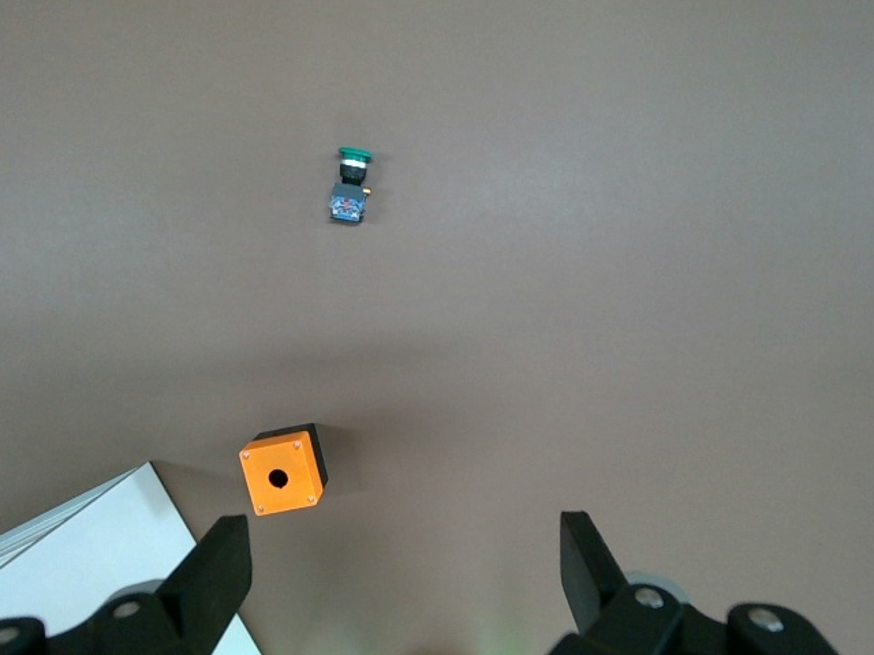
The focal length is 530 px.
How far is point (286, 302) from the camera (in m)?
0.62
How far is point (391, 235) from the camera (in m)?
0.61
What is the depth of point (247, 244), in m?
0.61
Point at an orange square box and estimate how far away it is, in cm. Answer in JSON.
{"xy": [283, 463], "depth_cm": 58.4}
